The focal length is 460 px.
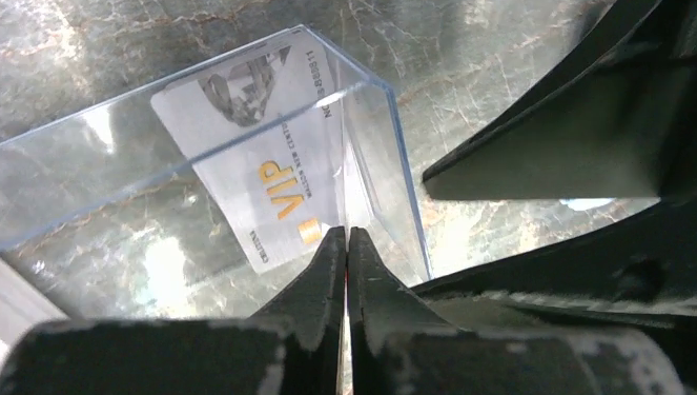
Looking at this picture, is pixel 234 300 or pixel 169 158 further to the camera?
pixel 234 300

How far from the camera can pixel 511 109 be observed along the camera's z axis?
136mm

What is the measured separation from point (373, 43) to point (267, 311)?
0.120 metres

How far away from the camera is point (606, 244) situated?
0.297 feet

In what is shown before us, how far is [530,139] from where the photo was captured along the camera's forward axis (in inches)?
5.36

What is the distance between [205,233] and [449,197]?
10.1 cm

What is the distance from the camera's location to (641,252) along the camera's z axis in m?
0.083

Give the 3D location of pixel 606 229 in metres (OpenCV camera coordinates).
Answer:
(0.053, 0.006, 0.093)

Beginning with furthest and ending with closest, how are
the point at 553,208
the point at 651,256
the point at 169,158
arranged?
the point at 553,208
the point at 169,158
the point at 651,256

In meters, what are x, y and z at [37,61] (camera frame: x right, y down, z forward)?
(-0.094, -0.041, 0.136)

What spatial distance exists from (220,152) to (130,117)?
1.27 inches

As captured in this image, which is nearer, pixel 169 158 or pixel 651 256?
pixel 651 256

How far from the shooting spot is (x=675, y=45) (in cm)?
10.5

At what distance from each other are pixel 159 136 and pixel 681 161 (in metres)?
0.168

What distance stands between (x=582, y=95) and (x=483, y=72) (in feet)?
0.266

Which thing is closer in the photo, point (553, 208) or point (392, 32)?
point (392, 32)

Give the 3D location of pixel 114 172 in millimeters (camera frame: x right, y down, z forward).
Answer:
(-84, -9, 163)

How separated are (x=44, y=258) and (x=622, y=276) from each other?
187mm

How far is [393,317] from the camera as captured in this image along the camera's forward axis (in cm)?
7.9

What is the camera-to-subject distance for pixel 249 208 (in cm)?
18.8

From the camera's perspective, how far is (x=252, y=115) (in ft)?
0.540

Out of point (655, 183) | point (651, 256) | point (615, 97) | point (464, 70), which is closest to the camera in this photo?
point (651, 256)

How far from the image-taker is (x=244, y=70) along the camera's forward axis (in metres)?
0.158
